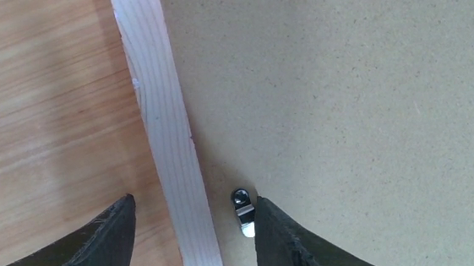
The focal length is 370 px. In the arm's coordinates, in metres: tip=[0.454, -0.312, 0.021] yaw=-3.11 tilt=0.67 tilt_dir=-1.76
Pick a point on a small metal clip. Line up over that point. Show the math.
Small metal clip: at (241, 196)
Going straight down, the gripper lands at: (193, 204)
Error right in the picture ~ 0.019 m
Error up in the picture ~ 0.003 m
Picture right, in the arm's axes = (cos(yaw), sin(yaw)) = (cos(-3.11), sin(-3.11)) = (-1.000, -0.032)
Picture up, in the arm's axes = (-sin(yaw), cos(yaw)) = (0.032, -1.000)
Move = error right * picture right + error up * picture up = 0.019 * (-1.000, -0.032) + 0.003 * (0.032, -1.000) = (-0.019, -0.004) m
New position = tip + move = (0.454, -0.312) + (-0.019, -0.004) = (0.435, -0.316) m
Length of the move = sqrt((-0.019)**2 + (-0.004)**2) = 0.019 m
Already lined up (within 0.02 m)? 0.019 < 0.02, so yes
